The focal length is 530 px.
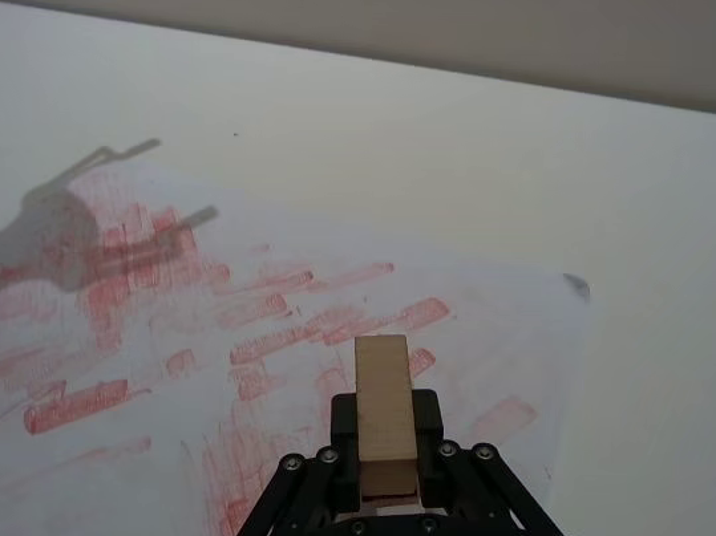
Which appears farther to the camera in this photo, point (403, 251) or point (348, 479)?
point (403, 251)

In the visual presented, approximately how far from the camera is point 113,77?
40.4cm

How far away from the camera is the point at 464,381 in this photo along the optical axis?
0.683ft

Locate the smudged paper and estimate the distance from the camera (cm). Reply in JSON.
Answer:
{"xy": [267, 328], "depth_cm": 23.3}

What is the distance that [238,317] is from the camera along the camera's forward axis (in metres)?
0.238

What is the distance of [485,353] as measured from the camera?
216 millimetres

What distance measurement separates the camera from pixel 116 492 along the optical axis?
189mm

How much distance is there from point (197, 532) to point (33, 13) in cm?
52.5

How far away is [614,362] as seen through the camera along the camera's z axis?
0.209 meters

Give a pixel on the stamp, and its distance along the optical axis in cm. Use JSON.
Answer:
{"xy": [385, 407], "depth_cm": 15.6}

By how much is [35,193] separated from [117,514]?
21.7 centimetres

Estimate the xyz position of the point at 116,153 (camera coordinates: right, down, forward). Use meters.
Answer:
(-0.154, -0.073, 0.337)

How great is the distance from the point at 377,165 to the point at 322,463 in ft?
0.645

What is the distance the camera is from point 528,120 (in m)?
0.313

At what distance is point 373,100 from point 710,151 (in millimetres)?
198

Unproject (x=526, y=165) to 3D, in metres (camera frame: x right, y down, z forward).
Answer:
(0.094, -0.057, 0.289)

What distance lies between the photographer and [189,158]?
0.324m

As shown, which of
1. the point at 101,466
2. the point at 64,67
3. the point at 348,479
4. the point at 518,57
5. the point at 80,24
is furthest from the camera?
the point at 80,24

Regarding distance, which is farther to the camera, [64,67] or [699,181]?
[64,67]
